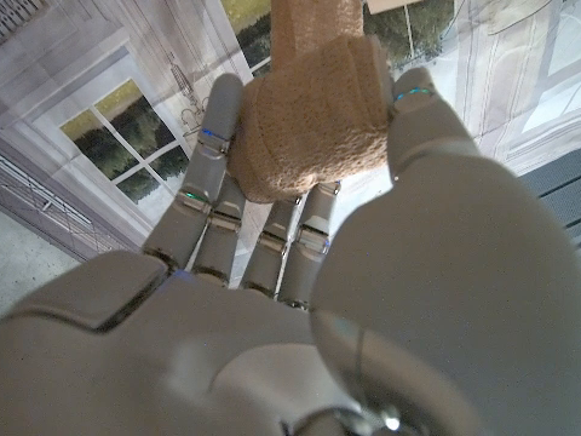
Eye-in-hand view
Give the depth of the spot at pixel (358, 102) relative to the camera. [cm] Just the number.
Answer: 9.7
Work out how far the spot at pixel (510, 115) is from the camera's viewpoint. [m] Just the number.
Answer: 0.645
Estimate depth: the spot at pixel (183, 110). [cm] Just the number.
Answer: 50.2
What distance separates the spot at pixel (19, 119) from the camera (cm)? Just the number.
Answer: 43.3
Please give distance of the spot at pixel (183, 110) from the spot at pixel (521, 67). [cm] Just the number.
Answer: 65.4
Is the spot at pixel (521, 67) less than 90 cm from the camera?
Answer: Yes.
